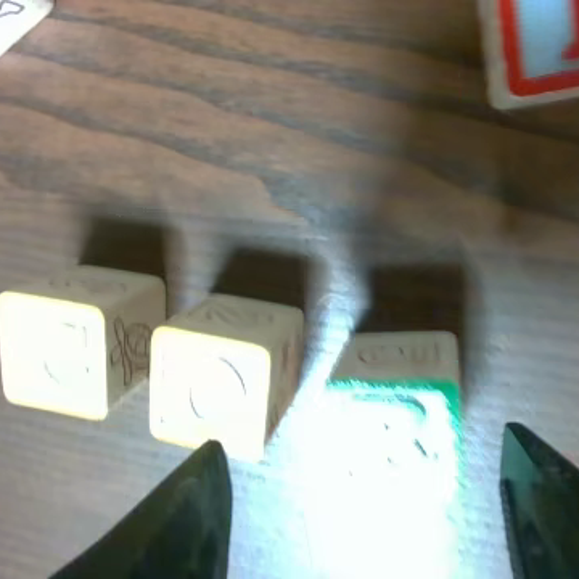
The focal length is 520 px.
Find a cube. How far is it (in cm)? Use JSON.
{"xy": [78, 319], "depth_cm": 12.5}
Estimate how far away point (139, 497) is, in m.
0.174
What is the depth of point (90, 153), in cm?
14.6
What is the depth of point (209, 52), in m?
0.133
